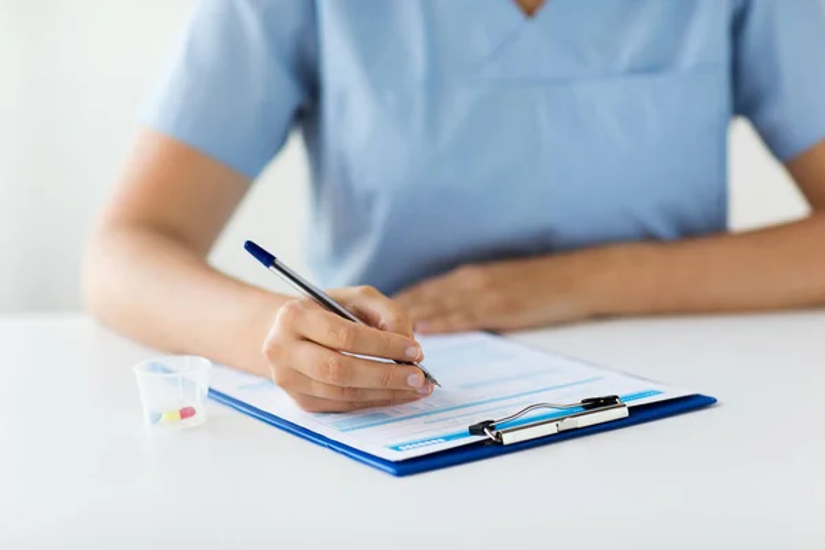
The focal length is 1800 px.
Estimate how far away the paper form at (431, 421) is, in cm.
110.5
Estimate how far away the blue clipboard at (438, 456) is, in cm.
103.1
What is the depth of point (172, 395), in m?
1.079
